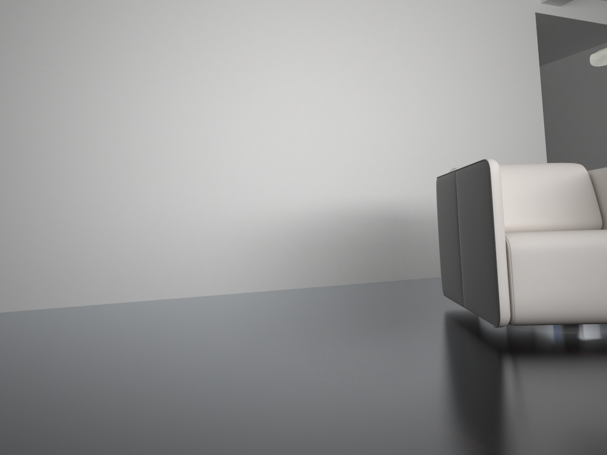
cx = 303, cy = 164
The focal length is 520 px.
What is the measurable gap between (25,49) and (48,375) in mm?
2142

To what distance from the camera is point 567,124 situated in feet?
19.7

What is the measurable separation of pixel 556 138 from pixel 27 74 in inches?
218

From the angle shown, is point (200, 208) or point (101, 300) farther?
point (200, 208)

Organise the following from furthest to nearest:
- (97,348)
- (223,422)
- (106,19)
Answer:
(106,19), (97,348), (223,422)

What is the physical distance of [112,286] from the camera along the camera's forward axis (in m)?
3.09

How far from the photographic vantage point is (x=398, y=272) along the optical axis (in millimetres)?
3843

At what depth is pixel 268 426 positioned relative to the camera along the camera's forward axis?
114cm

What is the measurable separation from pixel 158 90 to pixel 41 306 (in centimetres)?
143

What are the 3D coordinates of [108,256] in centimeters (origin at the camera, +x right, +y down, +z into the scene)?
(-116, 54, 310)

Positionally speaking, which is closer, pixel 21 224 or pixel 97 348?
pixel 97 348

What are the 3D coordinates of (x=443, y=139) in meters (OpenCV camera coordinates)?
(1.11, -0.20, 4.13)

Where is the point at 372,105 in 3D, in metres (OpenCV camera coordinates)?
(0.52, -0.45, 3.92)

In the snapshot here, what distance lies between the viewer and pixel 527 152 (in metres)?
4.47

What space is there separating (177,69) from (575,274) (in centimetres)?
256

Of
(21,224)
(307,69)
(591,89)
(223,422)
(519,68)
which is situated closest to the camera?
(223,422)

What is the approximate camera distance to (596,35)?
5.34 meters

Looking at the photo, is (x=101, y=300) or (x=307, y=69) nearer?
(x=101, y=300)

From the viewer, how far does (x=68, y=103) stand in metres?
3.11

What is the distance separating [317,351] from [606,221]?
1524 millimetres

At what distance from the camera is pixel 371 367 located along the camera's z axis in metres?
1.59

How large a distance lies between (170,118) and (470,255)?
205 cm

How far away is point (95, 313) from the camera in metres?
2.73
